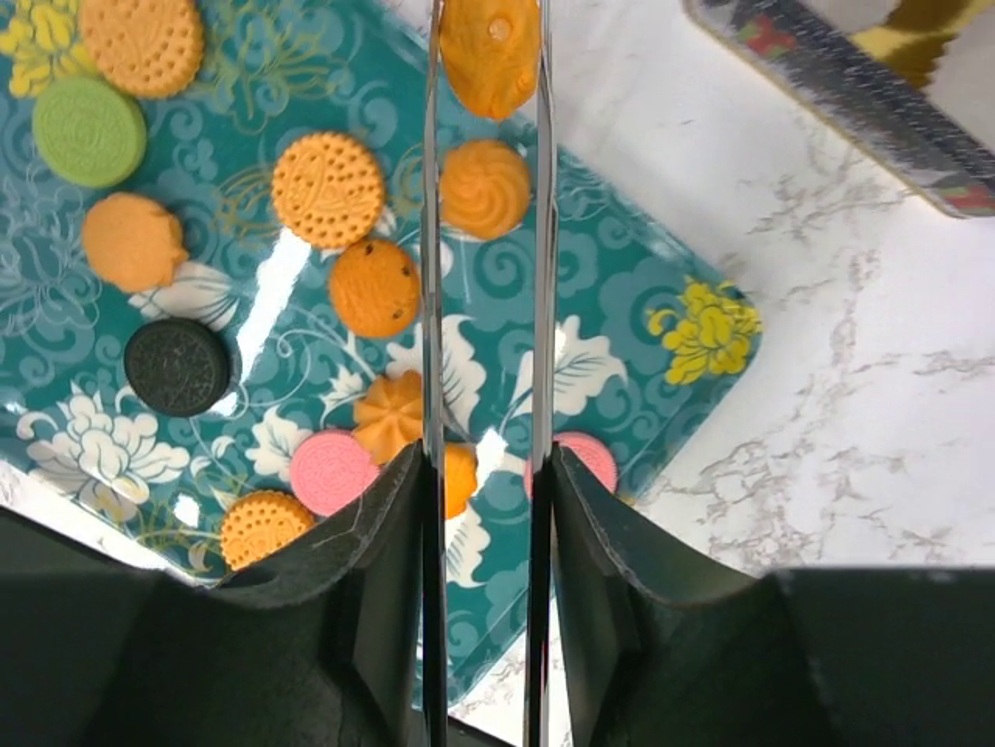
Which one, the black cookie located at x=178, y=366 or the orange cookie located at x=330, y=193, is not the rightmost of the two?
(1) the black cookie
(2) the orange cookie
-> 1
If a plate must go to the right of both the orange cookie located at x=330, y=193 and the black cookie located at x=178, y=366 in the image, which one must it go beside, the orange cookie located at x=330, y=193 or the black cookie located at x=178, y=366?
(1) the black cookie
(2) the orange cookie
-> 2
